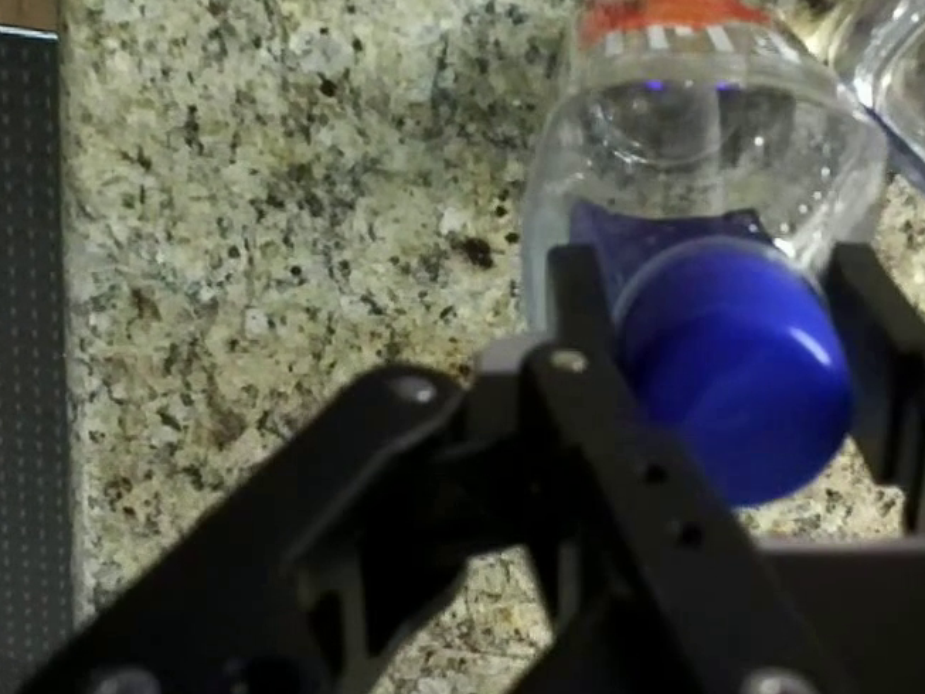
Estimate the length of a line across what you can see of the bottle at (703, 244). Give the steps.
Actual size ~ 5.0 cm
Opposite edges: (523, 218), (824, 262)
Size in pixels = sqrt((824 - 523)**2 + (262 - 218)**2) = 304 px
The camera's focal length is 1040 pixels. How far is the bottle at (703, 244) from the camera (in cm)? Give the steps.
Distance = focal length * actual size / size in pixels = 1040 * 5.0 / 304 = 17.1 cm
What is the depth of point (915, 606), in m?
0.089
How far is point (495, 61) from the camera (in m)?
0.304
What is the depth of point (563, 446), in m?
0.104
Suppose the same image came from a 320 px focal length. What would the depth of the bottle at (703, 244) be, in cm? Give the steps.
Distance = focal length * actual size / size in pixels = 320 * 5.0 / 304 = 5.3 cm
